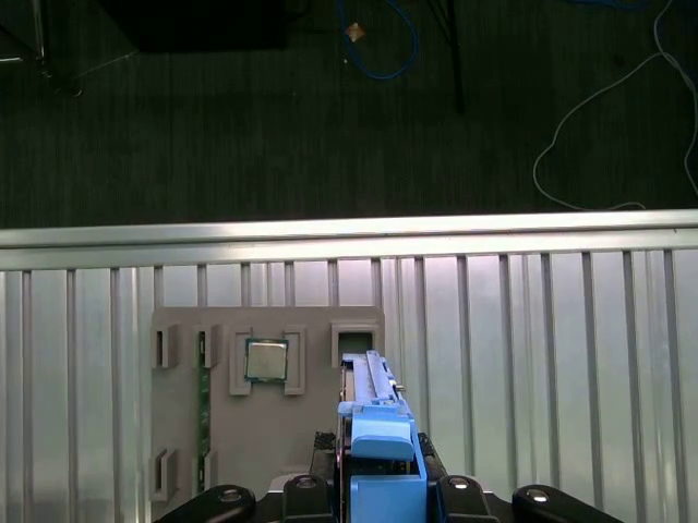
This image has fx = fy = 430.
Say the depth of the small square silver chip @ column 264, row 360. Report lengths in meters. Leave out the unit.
0.370
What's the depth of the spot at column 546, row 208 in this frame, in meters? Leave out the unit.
1.248
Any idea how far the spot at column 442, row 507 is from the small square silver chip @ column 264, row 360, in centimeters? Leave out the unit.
28.7
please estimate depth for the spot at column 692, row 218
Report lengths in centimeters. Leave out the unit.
40.7
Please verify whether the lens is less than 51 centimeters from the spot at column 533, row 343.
yes
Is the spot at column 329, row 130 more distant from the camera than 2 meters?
no
